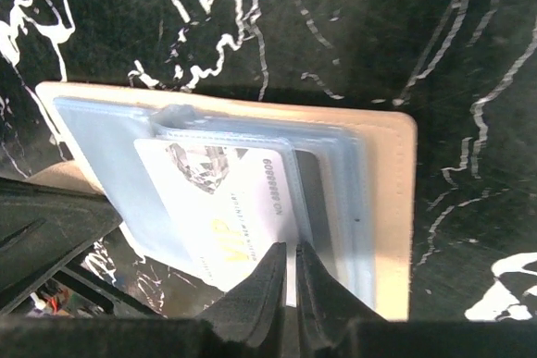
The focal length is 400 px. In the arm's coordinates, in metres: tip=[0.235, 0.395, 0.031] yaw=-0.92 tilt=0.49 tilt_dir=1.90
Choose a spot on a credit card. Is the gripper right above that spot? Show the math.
Credit card: at (220, 198)
Where the gripper would land: (305, 224)
Offset right in the picture ≈ -0.026 m
Offset up in the picture ≈ 0.016 m
Picture right, in the arm's axes = (cos(yaw), sin(yaw)) = (cos(-0.92), sin(-0.92)) = (0.606, -0.796)
Picture up, in the arm's axes = (-sin(yaw), cos(yaw)) = (0.796, 0.606)
Move = offset right × picture right + offset up × picture up = -0.026 × (0.606, -0.796) + 0.016 × (0.796, 0.606) = (-0.003, 0.030) m
Target = tip + move = (0.235, 0.395) + (-0.003, 0.030) = (0.232, 0.425) m
Distance to move = √((-0.003)² + 0.030²) = 0.030 m
Lined up (within 0.02 m)? 0.030 ≥ 0.02, so no
